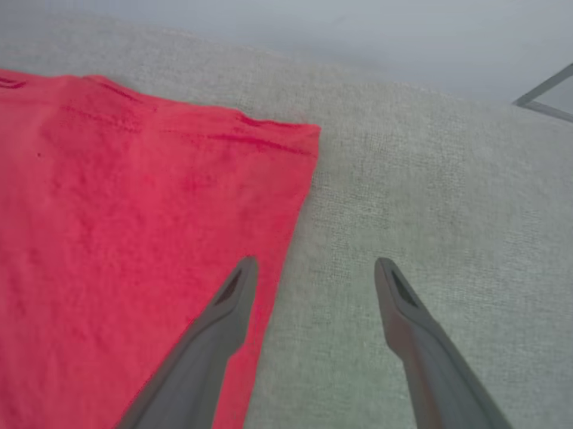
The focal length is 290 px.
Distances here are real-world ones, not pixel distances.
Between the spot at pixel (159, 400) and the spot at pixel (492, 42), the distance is 399 millimetres.
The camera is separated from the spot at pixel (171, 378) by 63 millimetres.
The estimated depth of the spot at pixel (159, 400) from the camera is 58 millimetres.
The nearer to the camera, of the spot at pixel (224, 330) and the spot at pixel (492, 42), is the spot at pixel (224, 330).
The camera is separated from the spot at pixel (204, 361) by 68 millimetres.
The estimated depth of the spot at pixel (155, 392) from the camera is 59 millimetres.
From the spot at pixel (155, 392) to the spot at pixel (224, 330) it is 21 millimetres.
